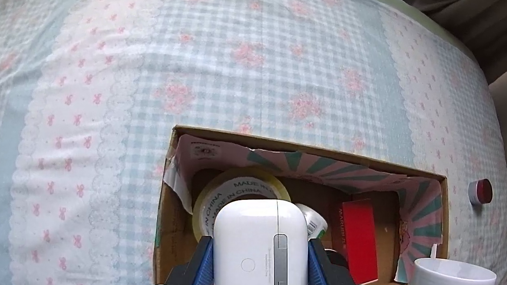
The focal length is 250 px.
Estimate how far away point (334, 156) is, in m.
0.221
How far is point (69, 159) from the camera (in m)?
0.245
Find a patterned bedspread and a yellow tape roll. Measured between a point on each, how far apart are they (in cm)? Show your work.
Patterned bedspread: at (69, 75), depth: about 25.8 cm
Yellow tape roll: at (235, 184), depth: about 25.0 cm
Difference across the image: about 29.2 cm
Depth difference = 25.8 - 25.0 = 0.8 cm
Total distance = sqrt(difference across the image^2 + depth difference^2) = sqrt(29.2^2 + 0.8^2) = 29.2 cm
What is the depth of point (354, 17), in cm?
39.6
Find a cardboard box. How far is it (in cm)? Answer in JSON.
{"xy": [175, 243], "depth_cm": 21.8}
